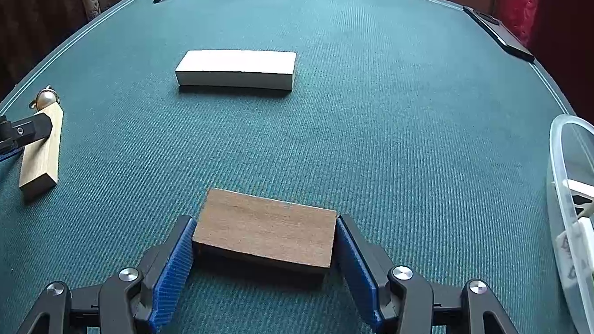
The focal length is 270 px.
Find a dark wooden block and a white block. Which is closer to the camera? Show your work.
Dark wooden block: pixel (266, 229), depth ~ 11.1 cm
White block: pixel (236, 69), depth ~ 19.0 cm
Depths: 11.1 < 19.0
Closer: dark wooden block
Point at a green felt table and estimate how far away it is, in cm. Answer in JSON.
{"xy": [355, 85], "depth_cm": 19.8}
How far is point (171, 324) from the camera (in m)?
0.098
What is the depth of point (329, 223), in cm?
11.1
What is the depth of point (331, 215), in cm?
11.4
